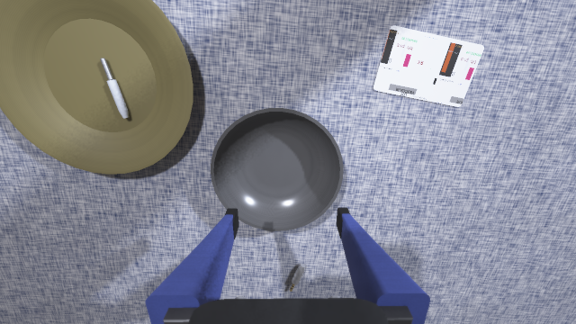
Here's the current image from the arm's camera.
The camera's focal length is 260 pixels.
For my depth test, please say which of the plate @ <76, 89> and the plug @ <297, 275> is the farther object.

plug

Does the card @ <427, 67> fall at a range of less than 600 millimetres from the camera?

Yes

Compute the depth of the bowl @ <276, 169> in camera coordinates. In mm, please.

258

Of the point at <286, 30> and the point at <294, 163>, which is a longer way from the camera?

point at <294, 163>

Which one is farther, camera-wise: the point at <513, 144> or the point at <40, 77>?

point at <513, 144>

Could you estimate how far the point at <239, 23> is from the camera in mm?

218

Find the depth of the point at <10, 59>. In mm, please.

212

